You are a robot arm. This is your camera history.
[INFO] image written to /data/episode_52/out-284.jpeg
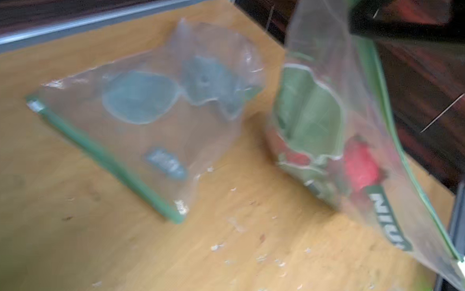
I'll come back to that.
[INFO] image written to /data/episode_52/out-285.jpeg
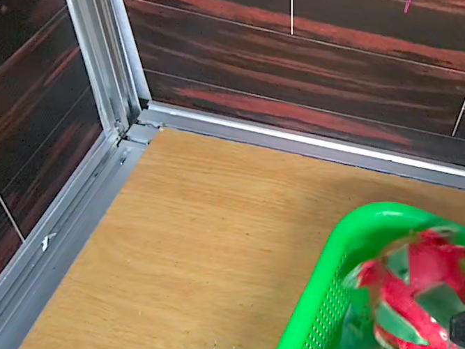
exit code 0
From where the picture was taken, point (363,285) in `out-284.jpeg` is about 348 mm away.
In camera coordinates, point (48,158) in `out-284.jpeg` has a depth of 371 mm.
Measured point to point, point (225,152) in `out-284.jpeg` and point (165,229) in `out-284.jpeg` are 144 mm apart.
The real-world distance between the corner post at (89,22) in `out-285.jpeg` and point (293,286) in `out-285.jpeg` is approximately 373 mm.
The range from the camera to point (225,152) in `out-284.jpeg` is 432 mm.
